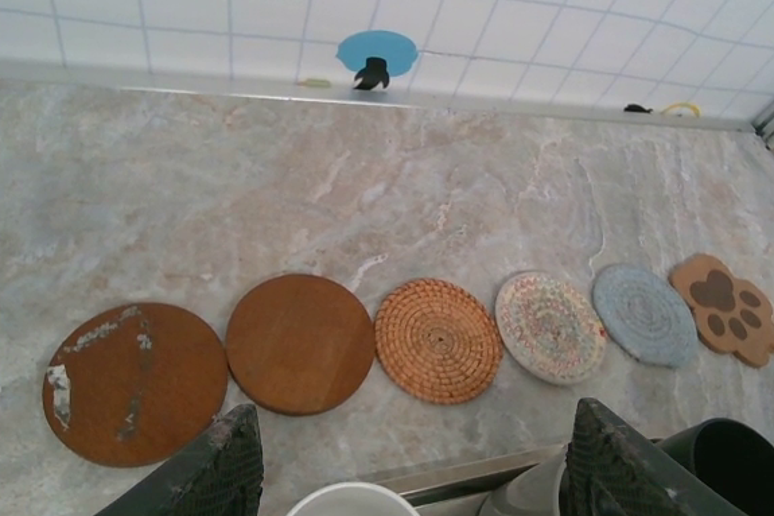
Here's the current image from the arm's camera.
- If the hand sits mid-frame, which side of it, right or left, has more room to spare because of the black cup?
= left
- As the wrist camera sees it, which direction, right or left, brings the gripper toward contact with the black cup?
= right
